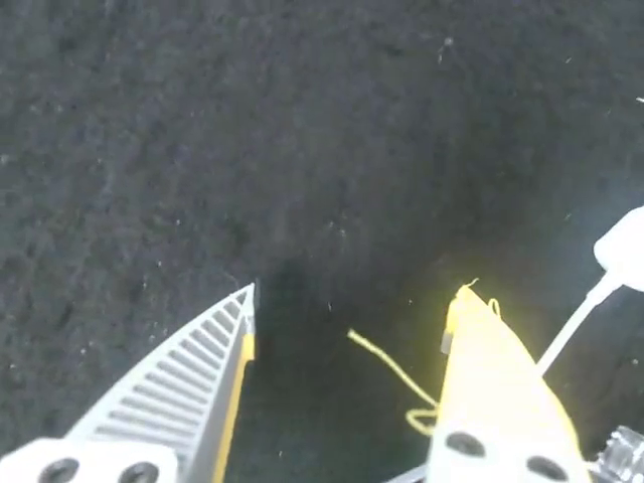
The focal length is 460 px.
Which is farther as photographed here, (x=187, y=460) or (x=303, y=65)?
(x=303, y=65)

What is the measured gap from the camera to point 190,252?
140 mm

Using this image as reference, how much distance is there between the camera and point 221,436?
89 millimetres

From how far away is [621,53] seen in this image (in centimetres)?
16.2

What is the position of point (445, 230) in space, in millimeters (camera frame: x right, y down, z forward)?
(45, -2, 152)

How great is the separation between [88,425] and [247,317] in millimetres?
44

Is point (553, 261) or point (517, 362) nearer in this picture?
point (517, 362)

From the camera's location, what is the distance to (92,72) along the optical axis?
5.34 inches

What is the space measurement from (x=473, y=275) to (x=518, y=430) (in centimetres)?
7.6

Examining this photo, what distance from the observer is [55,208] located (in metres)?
0.134

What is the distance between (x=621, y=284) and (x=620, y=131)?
54 mm

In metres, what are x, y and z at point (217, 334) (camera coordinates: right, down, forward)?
(-0.021, 0.022, 0.104)

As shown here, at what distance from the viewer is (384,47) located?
14.9 centimetres

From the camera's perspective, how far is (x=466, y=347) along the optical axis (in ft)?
0.339

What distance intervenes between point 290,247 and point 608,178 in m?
0.114

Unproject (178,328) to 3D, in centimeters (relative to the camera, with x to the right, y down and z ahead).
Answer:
(-4.0, 2.8, 13.9)

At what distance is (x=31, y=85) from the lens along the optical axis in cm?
13.3

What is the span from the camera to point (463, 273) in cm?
15.3

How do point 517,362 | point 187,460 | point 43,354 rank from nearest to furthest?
point 187,460 → point 517,362 → point 43,354

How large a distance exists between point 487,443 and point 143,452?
5.6 centimetres

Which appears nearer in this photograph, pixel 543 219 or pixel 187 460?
pixel 187 460

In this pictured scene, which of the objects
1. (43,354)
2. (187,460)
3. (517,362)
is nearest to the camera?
(187,460)
